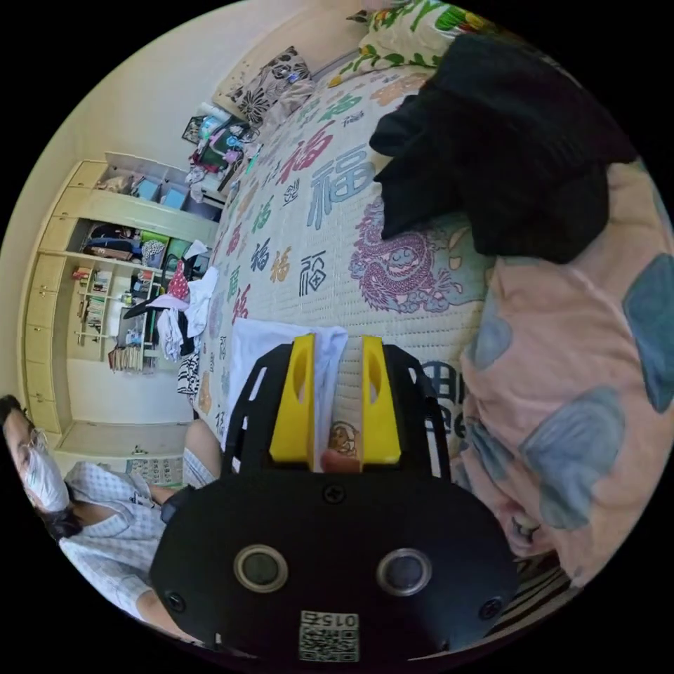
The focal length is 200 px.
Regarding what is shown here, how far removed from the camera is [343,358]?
0.189 m

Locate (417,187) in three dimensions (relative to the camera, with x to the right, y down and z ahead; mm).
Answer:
(71, -134, 131)

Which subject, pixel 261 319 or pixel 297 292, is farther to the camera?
pixel 261 319

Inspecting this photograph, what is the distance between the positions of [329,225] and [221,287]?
0.446 m

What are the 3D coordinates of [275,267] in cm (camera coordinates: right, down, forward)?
(-9.7, -12.2, 29.5)

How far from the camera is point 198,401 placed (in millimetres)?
592

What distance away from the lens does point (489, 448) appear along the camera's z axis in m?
0.082

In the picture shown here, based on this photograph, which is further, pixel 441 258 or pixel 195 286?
pixel 195 286

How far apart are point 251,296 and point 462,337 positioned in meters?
0.334

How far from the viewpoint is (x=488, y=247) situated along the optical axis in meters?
0.089

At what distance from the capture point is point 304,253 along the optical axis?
24.7cm

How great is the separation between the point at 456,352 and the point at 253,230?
0.466 meters

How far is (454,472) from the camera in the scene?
10.4 cm

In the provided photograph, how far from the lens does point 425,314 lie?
14.4cm

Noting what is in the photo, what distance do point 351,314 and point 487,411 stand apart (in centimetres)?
14.0

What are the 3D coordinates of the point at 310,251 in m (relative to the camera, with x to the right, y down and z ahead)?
(-0.033, -0.118, 0.238)

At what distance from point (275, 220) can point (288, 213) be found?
0.041 metres

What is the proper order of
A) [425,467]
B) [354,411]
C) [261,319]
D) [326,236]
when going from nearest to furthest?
[425,467] → [354,411] → [326,236] → [261,319]

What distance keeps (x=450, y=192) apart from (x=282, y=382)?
0.562 ft

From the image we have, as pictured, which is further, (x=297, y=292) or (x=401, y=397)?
(x=297, y=292)

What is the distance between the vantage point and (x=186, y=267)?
0.922 meters

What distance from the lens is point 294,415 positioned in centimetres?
7.2

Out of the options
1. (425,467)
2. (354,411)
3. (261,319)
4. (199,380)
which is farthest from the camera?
(199,380)
